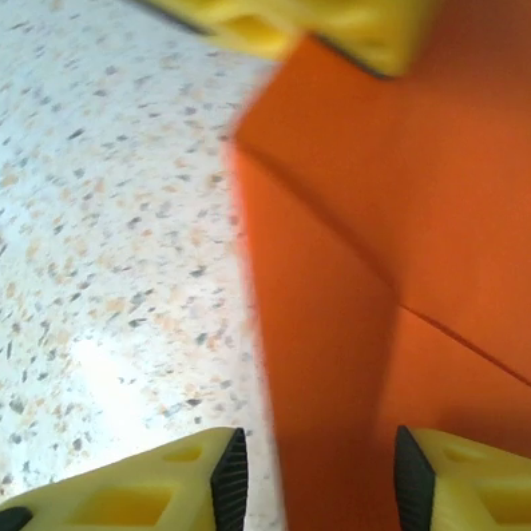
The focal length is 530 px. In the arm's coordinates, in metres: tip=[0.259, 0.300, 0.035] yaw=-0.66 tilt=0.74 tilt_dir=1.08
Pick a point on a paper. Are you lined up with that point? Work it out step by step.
Paper: at (512, 187)
Going straight down, the gripper lands at: (332, 447)
Gap right in the image ≈ 0.041 m
Gap up in the image ≈ 0.056 m
Image right, in the arm's axes = (cos(yaw), sin(yaw)) = (cos(-0.66), sin(-0.66)) = (0.790, -0.613)
Image up, in the arm's axes = (-sin(yaw), cos(yaw)) = (0.613, 0.790)
Move = gap right · image right + gap up · image up = 0.041 · (0.790, -0.613) + 0.056 · (0.613, 0.790) = (0.067, 0.019) m
Goal = tip + move = (0.259, 0.300) + (0.067, 0.019) = (0.326, 0.319) m
Length of the move = √(0.067² + 0.019²) = 0.070 m
Lined up (within 0.02 m)? 0.070 ≥ 0.02, so no
